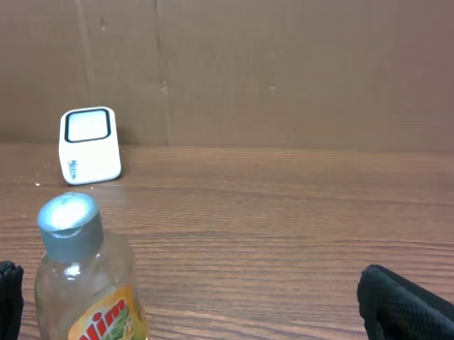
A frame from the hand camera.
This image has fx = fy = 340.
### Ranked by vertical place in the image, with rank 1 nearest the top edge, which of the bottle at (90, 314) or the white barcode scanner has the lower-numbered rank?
the white barcode scanner

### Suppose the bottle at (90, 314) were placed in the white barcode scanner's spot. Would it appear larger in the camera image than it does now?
no

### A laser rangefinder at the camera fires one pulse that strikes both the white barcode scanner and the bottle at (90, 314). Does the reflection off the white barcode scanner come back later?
yes

